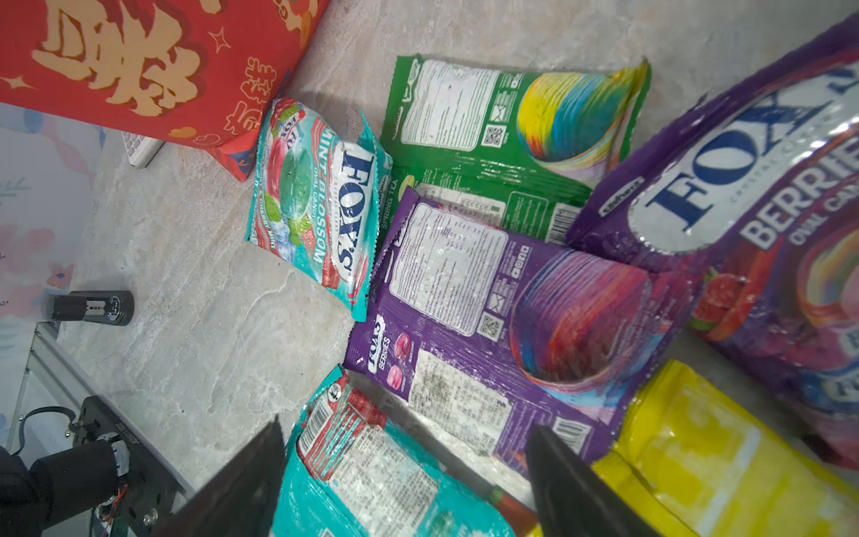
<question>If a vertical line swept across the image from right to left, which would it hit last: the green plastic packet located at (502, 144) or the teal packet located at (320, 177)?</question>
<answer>the teal packet</answer>
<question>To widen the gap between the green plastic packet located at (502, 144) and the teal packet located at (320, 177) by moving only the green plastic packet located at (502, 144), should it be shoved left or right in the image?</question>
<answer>right</answer>
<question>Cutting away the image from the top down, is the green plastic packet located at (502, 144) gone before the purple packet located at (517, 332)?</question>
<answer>yes</answer>
